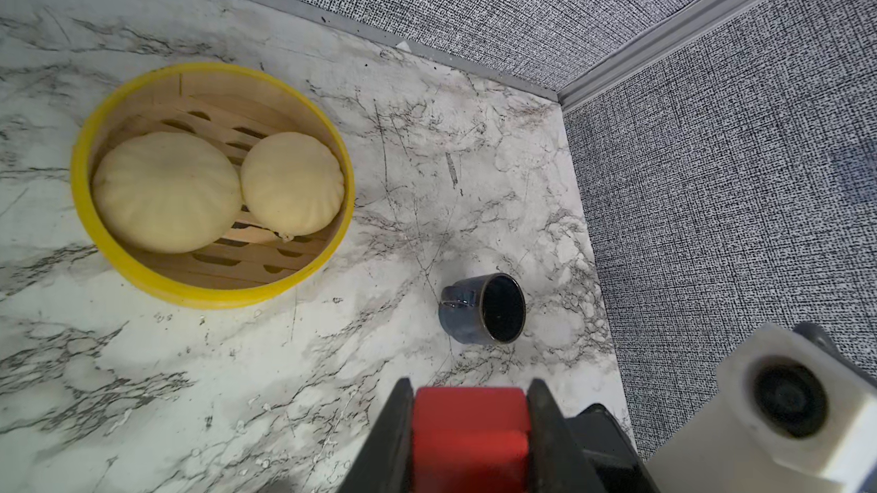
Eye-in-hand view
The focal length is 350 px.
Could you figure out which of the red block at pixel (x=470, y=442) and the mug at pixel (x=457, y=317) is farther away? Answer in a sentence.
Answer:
As for the red block at pixel (x=470, y=442) and the mug at pixel (x=457, y=317), the farther away is the mug.
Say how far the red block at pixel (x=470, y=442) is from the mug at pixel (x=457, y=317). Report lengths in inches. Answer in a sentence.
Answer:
The red block at pixel (x=470, y=442) and the mug at pixel (x=457, y=317) are 10.9 in apart.
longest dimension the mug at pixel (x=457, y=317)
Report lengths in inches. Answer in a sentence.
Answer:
The longest measurement of the mug at pixel (x=457, y=317) is around 3.6 in.
